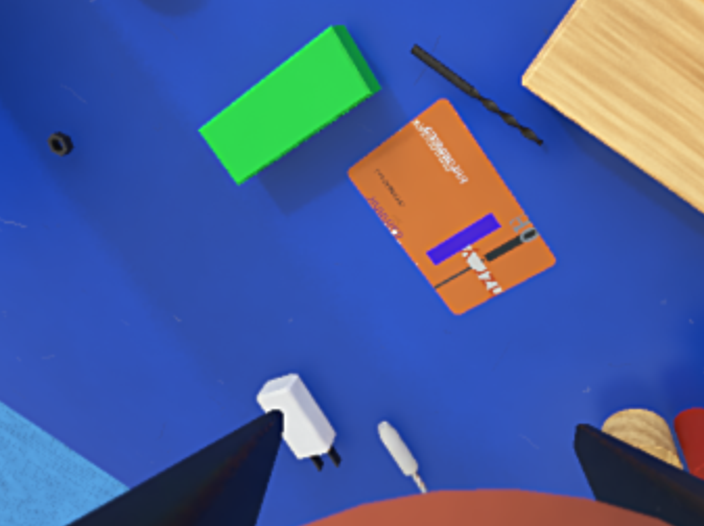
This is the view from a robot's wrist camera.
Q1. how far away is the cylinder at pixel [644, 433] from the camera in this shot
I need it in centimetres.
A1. 22.6 centimetres.

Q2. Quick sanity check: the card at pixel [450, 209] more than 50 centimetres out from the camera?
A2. no

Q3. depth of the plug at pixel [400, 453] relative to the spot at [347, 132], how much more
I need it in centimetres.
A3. The plug at pixel [400, 453] is 6.0 centimetres farther back.

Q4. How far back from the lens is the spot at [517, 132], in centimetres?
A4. 20.5 centimetres.

